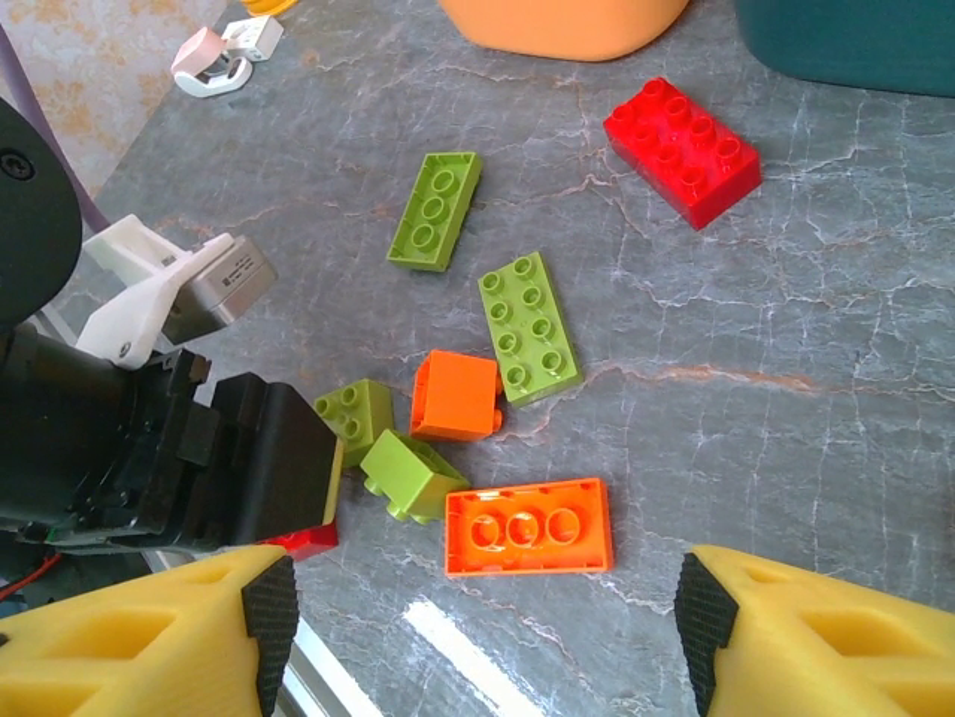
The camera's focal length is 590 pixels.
Input: What about the flat orange brick at (530, 526), within 0.077 meters of the jaw tips? (yes/no)
Output: No.
Input: What about the small orange cube at (455, 396), within 0.26 meters of the jaw tips? (yes/no)
Output: Yes.
